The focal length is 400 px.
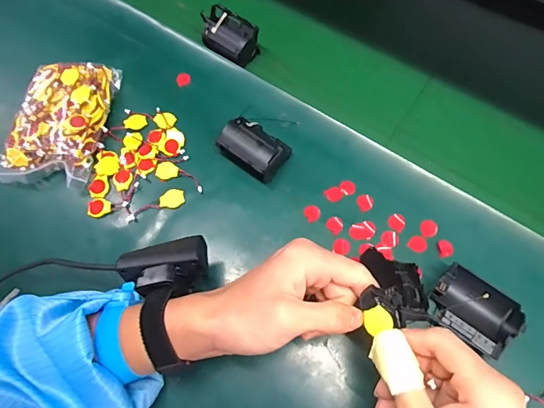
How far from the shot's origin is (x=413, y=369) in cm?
27.0

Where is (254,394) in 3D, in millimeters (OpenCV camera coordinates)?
(-14, 160, 366)

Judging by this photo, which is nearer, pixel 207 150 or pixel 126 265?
pixel 126 265

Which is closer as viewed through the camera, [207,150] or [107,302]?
[107,302]

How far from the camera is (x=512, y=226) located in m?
0.390

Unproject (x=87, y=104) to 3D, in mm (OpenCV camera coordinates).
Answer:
(-198, -109, 430)

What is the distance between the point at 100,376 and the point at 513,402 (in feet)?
0.846

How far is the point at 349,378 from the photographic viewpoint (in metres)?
0.362

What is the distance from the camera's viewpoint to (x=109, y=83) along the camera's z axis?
0.459m

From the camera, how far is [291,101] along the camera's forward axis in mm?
454

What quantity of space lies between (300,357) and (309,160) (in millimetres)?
190

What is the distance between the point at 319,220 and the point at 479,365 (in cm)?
19.4

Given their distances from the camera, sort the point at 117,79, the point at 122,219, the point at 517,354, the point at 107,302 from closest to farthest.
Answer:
the point at 107,302 < the point at 517,354 < the point at 122,219 < the point at 117,79

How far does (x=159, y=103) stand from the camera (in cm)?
46.2

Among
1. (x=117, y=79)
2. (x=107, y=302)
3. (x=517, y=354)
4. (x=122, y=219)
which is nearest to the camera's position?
(x=107, y=302)

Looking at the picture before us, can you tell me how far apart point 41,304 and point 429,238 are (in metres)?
0.343

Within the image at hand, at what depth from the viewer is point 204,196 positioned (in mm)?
421

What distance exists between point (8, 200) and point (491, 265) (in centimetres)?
48.3

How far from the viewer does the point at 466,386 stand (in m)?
0.246

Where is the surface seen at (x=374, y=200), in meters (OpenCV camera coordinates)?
(0.106, -0.005, 0.414)

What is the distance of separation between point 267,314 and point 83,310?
0.136 metres

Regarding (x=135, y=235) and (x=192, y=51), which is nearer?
(x=135, y=235)

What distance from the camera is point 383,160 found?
0.425m
